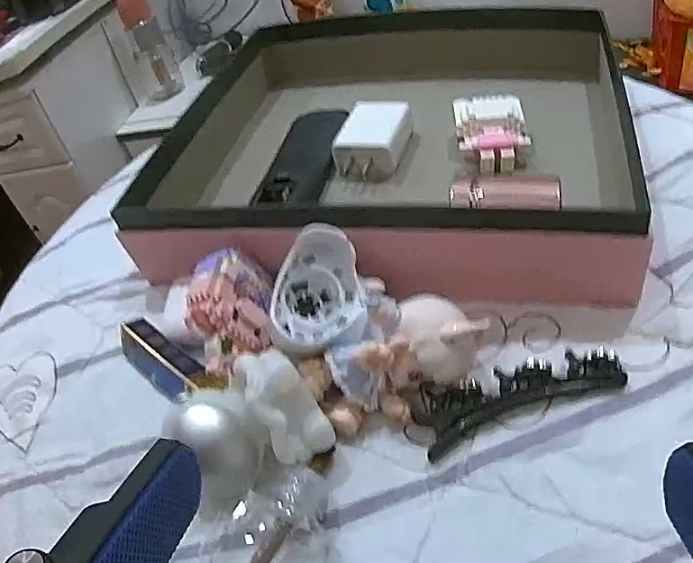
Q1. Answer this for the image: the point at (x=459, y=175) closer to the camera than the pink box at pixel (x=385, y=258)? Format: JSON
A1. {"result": false}

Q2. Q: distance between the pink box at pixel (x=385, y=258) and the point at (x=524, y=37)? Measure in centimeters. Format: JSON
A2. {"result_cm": 23.7}

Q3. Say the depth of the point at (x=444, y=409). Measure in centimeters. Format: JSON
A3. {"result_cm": 22.7}

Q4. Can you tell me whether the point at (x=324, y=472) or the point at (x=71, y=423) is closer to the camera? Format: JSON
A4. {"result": "point at (x=324, y=472)"}

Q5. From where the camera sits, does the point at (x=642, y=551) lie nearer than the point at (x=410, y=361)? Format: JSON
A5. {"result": true}

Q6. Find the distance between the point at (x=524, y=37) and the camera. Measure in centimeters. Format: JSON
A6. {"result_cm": 37.7}

